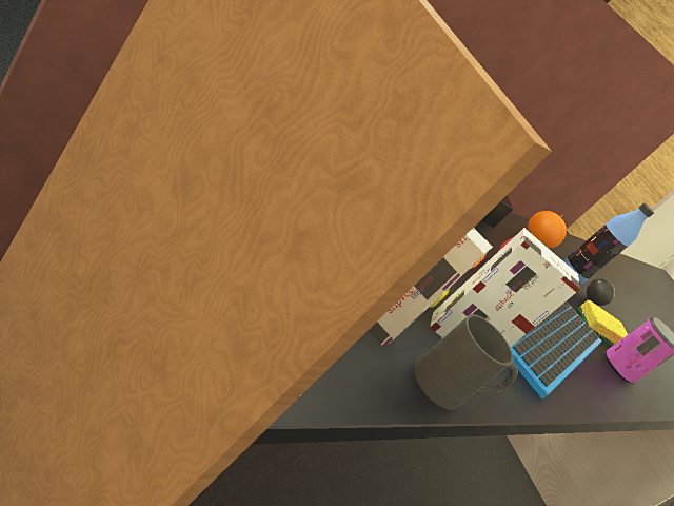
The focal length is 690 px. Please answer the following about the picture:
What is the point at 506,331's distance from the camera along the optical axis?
2.962 ft

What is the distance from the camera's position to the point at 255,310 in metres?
0.594

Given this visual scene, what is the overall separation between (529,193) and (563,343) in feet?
3.561

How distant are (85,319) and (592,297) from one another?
102.5cm

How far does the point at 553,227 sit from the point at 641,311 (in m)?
0.403

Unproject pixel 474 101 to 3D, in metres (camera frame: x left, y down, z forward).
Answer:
(-0.092, -0.101, 0.460)

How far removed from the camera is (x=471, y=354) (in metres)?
0.774

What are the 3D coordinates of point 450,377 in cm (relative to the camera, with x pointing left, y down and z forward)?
(-13.1, 14.4, 79.2)

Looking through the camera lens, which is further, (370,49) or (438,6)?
(438,6)

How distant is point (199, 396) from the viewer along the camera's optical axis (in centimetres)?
63.3

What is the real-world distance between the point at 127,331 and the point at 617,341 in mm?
970

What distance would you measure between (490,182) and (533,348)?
0.682 metres

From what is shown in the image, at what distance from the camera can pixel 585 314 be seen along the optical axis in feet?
4.392

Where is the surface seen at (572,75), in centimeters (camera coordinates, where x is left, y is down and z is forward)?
(-61.7, -46.5, 179.6)

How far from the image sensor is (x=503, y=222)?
1447 mm

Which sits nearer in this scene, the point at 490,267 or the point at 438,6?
the point at 490,267

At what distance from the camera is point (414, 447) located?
81.07 inches

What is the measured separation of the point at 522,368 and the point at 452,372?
0.255m

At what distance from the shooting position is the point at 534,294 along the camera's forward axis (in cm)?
87.1

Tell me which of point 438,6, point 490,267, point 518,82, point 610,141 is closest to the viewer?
point 490,267

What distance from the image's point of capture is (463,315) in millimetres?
908

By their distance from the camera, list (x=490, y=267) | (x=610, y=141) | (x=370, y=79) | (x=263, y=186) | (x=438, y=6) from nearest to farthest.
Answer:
1. (x=370, y=79)
2. (x=263, y=186)
3. (x=490, y=267)
4. (x=438, y=6)
5. (x=610, y=141)

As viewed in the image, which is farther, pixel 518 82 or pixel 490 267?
pixel 518 82
